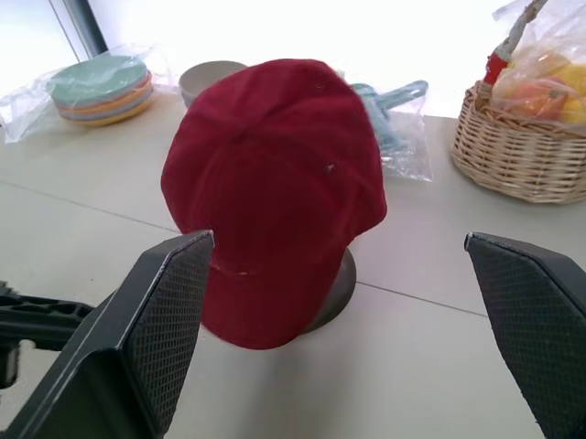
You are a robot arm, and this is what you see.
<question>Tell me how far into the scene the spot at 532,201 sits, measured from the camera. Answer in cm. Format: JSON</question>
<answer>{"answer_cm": 44.2}</answer>
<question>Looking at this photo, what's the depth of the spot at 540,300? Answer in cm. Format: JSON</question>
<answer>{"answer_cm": 7.2}</answer>
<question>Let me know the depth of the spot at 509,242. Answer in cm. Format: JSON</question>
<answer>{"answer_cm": 8.6}</answer>
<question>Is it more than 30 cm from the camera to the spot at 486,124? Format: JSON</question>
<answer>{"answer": true}</answer>
